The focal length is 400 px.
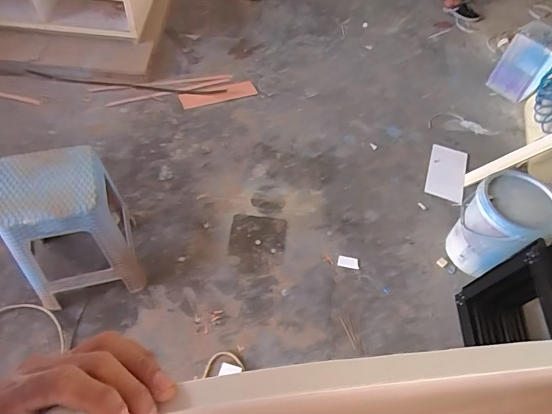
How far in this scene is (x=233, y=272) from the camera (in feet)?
5.148

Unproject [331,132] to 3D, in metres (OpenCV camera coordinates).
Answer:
(0.291, -0.387, 2.116)

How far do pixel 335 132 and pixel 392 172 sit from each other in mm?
347

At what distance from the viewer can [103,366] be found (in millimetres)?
231

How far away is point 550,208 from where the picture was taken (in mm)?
1350

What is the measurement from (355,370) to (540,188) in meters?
1.447

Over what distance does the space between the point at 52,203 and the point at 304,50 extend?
1738mm

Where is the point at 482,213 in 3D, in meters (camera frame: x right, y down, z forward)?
(0.747, 0.025, 1.432)

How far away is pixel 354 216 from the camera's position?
1776mm

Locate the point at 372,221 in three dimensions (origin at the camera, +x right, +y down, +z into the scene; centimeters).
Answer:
(42.9, 6.4, 175.8)

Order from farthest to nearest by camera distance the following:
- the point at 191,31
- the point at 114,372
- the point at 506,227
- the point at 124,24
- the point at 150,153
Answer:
the point at 191,31
the point at 124,24
the point at 150,153
the point at 506,227
the point at 114,372

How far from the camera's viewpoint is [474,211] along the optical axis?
4.867 ft

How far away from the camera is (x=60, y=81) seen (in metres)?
2.152

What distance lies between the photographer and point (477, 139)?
2.060 m

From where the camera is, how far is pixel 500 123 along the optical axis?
211.5 centimetres

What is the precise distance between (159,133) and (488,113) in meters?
1.714

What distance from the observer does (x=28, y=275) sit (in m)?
1.213

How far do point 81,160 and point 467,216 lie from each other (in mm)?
1373

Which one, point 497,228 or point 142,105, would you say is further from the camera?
point 142,105

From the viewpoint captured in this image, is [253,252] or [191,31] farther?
[191,31]

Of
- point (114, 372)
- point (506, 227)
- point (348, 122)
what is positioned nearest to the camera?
point (114, 372)

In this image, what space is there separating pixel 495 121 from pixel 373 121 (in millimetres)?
660

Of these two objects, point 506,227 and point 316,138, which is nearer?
point 506,227
